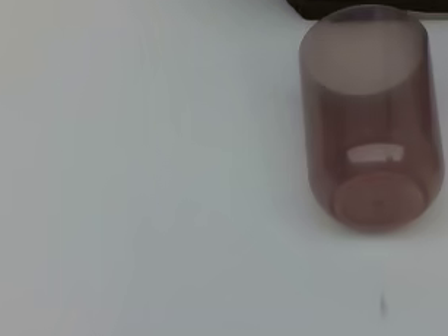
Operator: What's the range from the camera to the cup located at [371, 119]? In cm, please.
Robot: 39.6 cm.
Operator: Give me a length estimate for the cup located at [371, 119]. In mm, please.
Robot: 111 mm.
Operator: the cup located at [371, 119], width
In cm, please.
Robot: 6.1 cm.
